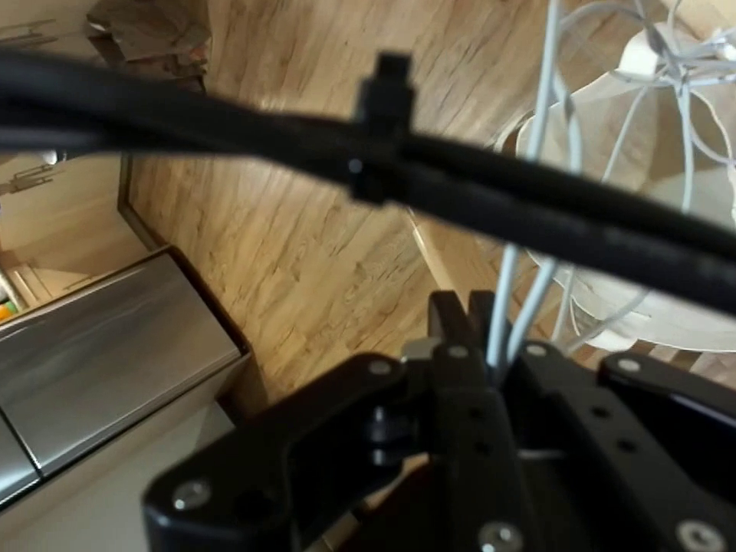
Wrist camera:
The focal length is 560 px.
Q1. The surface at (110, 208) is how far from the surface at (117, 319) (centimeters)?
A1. That's roughly 88.3 cm.

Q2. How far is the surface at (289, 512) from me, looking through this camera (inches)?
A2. Roughly 3.6 in from the viewpoint.

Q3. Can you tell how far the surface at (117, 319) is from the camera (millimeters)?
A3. 3336 mm.

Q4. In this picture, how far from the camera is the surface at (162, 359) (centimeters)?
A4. That's 333.0 cm.

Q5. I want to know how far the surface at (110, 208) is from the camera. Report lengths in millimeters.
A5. Close to 3787 mm.

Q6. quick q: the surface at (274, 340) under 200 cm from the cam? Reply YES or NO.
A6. NO

